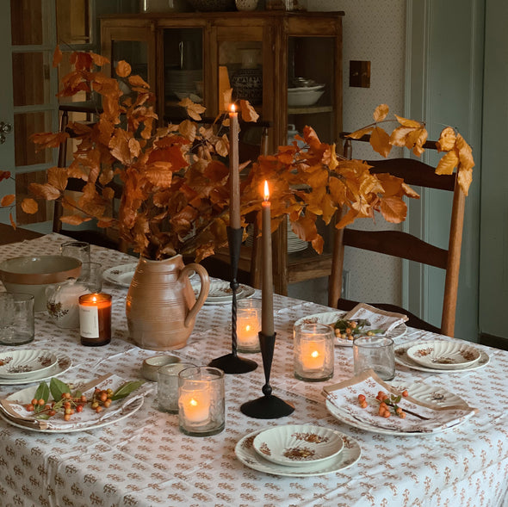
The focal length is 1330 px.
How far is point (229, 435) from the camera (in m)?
2.263
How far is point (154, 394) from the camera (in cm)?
244.2
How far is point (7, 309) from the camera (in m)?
2.719
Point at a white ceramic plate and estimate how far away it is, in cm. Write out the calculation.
Pixel: (415, 394)
Edges: (339, 420), (465, 403)
Apparent size = √((465 - 339)² + (420 - 403)²) = 127 px
Real size ≈ 22.6 cm
Depth = focal length · real size / apparent size = 1330 · 22.6 / 127 = 236.7 cm
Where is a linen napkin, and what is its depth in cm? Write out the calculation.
Pixel: (409, 404)
Edges: (323, 394), (476, 411)
Apparent size = √((476 - 323)² + (411 - 394)²) = 154 px
Real size ≈ 26.8 cm
Depth = focal length · real size / apparent size = 1330 · 26.8 / 154 = 231.5 cm
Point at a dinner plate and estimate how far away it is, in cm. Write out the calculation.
Pixel: (410, 420)
Edges: (331, 413), (473, 410)
Apparent size = √((473 - 331)² + (413 - 410)²) = 142 px
Real size ≈ 24.7 cm
Depth = focal length · real size / apparent size = 1330 · 24.7 / 142 = 231.3 cm
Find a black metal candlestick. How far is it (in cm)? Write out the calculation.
Pixel: (232, 358)
Edges: (234, 229), (234, 372)
Apparent size = 372 - 229 = 143 px
Real size ≈ 27.6 cm
Depth = focal length · real size / apparent size = 1330 · 27.6 / 143 = 256.7 cm
